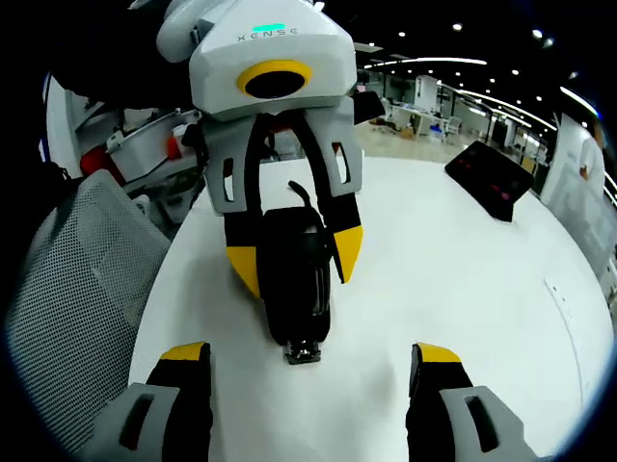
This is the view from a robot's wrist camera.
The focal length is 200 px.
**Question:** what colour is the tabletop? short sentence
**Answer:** The tabletop is white.

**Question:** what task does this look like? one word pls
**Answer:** Handover

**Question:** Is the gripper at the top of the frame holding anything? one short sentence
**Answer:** Yes, it's holding a black object with a shiny tip at its lower end.

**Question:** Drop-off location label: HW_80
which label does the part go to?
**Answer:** HW_80

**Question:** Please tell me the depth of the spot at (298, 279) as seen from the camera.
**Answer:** Approximately 4.7 in.

